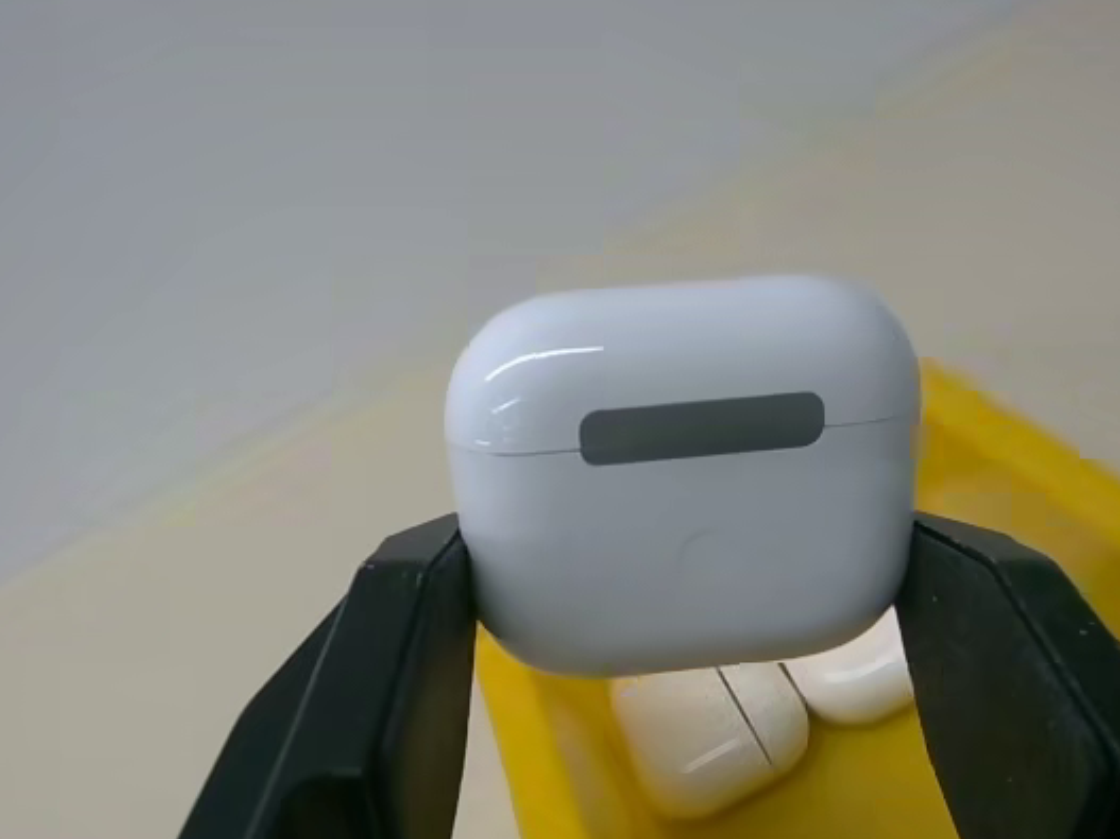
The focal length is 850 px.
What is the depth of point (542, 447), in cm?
8.3
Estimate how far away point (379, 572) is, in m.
0.08
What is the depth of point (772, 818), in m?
0.19
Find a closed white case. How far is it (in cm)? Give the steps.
Position in the image: (685, 472)
Edges: (455, 493), (911, 460)
Apparent size = √((911 - 455)² + (493 - 460)²) = 457 px
Real size ≈ 4.7 cm
Distance = focal length · real size / apparent size = 850 · 4.7 / 457 = 8.7 cm
